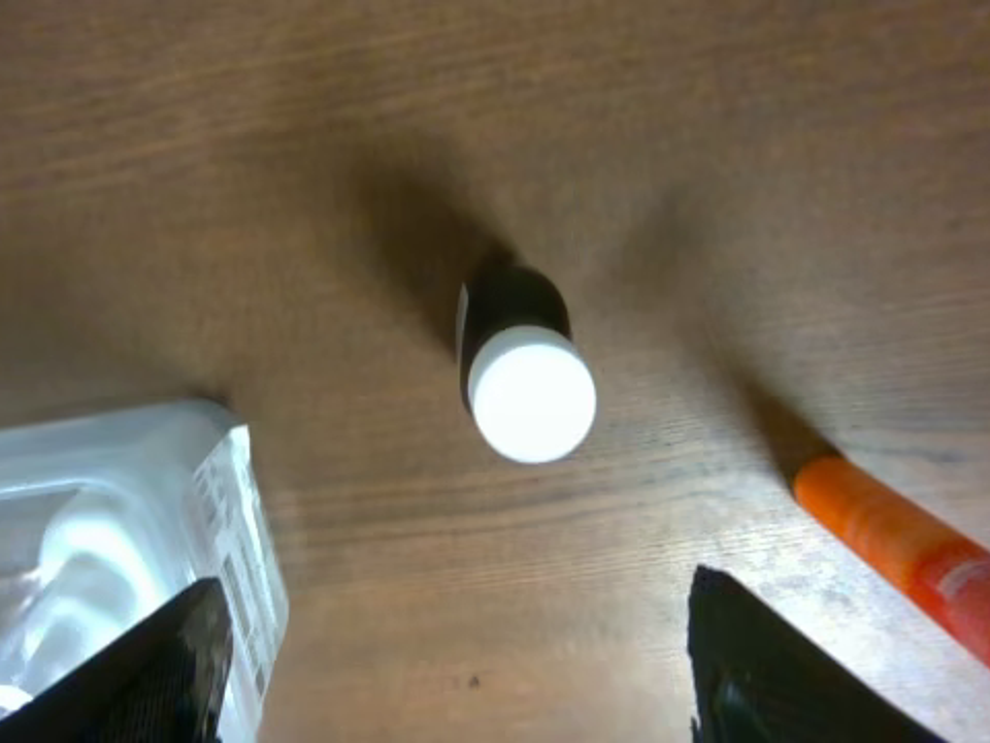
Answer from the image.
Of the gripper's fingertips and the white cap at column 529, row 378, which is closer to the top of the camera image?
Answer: The white cap at column 529, row 378.
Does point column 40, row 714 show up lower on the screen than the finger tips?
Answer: Yes.
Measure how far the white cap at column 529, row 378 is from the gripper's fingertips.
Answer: 3.1 inches.
